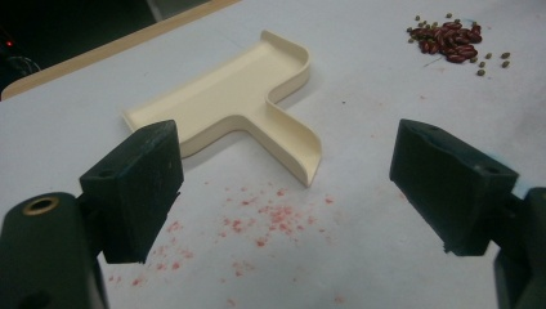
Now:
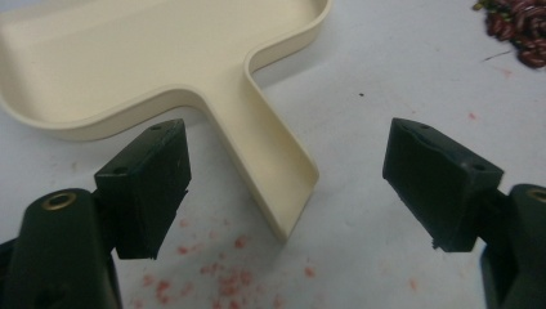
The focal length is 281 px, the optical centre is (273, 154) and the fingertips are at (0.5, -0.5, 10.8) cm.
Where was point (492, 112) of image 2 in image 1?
[437, 93]
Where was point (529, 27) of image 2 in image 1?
[449, 42]
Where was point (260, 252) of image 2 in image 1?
[295, 195]
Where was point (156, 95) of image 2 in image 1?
[218, 121]
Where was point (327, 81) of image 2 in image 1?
[320, 100]
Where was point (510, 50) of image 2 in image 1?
[440, 57]
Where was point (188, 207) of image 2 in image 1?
[246, 180]
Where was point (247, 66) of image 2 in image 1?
[267, 97]
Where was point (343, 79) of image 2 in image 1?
[330, 97]
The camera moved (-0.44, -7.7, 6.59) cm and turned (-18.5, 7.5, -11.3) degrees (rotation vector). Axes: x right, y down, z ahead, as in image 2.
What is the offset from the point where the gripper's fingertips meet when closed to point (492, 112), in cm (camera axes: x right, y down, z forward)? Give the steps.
Same point in image 1: (437, 93)
Lens distortion: small
Corrected for the turn = (437, 93) rotated by (18.5, -7.5, 11.3) degrees = (423, 29)
Shift in y = 29 - 112 = -83 px
Pixels from centre = 29 - 154 = -125 px
Depth = (focal length * move down - pixels from centre * move ahead) / shift = (281 * (-7.7) - (-125) * 6.59) / (-83) = (-2163.7 - (-823.75)) / (-83) = -1339.95 / (-83) = 16.1 cm
Right of the camera: about 12.7 cm
Down from the camera: about -2.5 cm
Offset = (right, down, depth) - fingertips = (12.7, -2.5, 16.1) - (0.5, -0.5, 10.8) = (12.2, -2.0, 5.3) cm
Would closing now pinch that exact spot? no
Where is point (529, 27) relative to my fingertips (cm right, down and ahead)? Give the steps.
Same point in image 1: (449, 42)
Lens distortion: small
Corrected for the turn = (449, 42) rotated by (18.5, -7.5, 11.3) degrees = (456, -26)
Shift in x = 456 - 529 = -73 px
Pixels from centre = 456 - 273 = 183 px
Depth = (focal length * move right - pixels from centre * move ahead) / shift = (281 * (-0.44) - 183 * 6.59) / (-73) = (-123.64 - 1205.97) / (-73) = -1329.61 / (-73) = 18.2 cm
Right of the camera: about 16.8 cm
Down from the camera: about -8.3 cm
Offset = (right, down, depth) - fingertips = (16.8, -8.3, 18.2) - (0.5, -0.5, 10.8) = (16.3, -7.8, 7.4) cm
Would closing now pinch that exact spot? no
